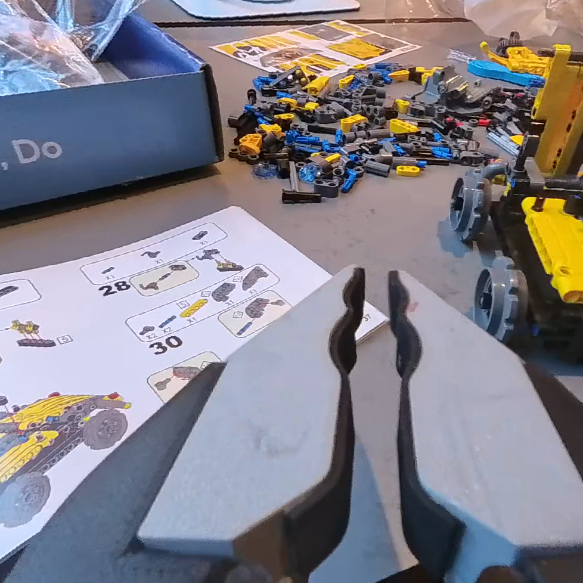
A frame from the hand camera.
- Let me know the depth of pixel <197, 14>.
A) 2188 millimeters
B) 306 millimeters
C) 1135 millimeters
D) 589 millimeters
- D
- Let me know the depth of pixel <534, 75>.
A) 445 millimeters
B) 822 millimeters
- A
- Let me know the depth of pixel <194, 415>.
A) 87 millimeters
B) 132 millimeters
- A
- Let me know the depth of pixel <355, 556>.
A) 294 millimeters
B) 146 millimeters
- B
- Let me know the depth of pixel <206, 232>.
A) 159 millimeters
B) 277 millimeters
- B
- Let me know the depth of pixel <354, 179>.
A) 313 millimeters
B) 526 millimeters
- A
